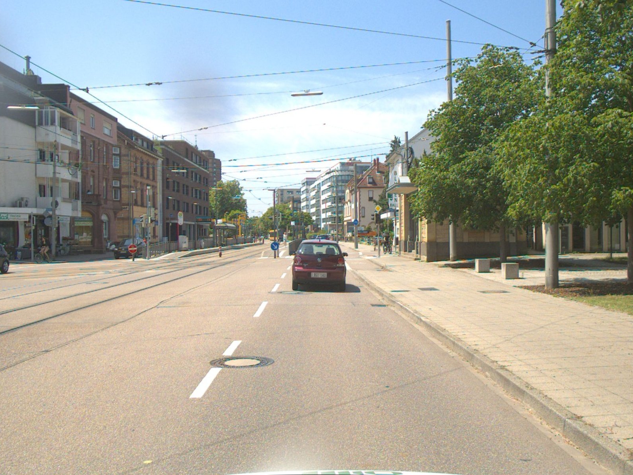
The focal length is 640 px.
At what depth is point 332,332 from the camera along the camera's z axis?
10511 mm

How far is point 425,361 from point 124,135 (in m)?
76.0

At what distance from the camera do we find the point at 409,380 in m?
6.96

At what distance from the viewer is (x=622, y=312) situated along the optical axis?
11.4m

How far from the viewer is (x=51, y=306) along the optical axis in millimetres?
15459

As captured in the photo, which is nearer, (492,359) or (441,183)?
(492,359)

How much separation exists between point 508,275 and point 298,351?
14466 millimetres

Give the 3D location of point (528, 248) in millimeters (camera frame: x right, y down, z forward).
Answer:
(11690, 592, 35238)

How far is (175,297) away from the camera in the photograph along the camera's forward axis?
666 inches

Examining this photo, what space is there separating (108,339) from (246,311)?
385 cm

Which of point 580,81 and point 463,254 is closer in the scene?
point 580,81

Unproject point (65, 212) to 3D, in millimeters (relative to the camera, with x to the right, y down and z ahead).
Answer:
(-21079, -1985, 53714)

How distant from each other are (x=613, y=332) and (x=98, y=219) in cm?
5905

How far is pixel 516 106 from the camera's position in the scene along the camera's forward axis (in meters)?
26.9

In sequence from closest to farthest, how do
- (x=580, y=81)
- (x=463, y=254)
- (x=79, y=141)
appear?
(x=580, y=81), (x=463, y=254), (x=79, y=141)

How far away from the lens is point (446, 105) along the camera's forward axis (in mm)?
29151

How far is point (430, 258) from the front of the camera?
116 feet

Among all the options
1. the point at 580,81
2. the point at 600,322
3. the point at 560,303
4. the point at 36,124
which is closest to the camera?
the point at 600,322

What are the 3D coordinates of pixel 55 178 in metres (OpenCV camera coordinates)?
(-19.83, -4.29, 48.62)

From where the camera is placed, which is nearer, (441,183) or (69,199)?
(441,183)

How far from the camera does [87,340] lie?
33.1ft

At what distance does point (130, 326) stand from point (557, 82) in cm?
1303

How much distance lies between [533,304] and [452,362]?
5.69 meters
